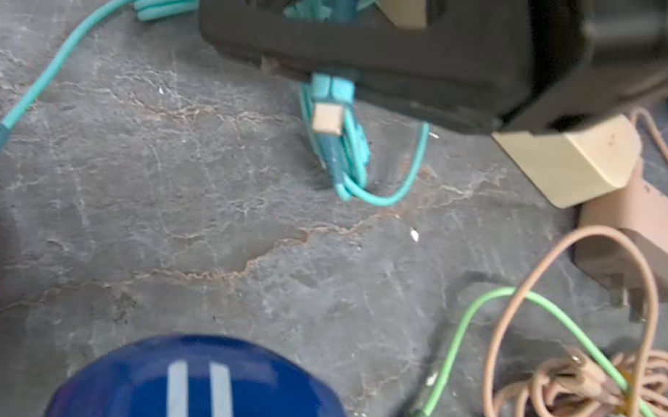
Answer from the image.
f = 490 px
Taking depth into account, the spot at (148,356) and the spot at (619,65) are 8.5cm apart.
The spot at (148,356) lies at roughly 7.5cm from the camera.
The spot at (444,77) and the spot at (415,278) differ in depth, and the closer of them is the spot at (444,77).
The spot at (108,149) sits 16.3cm from the camera.
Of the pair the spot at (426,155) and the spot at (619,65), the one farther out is the spot at (426,155).
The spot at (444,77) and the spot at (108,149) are 11.7cm apart.
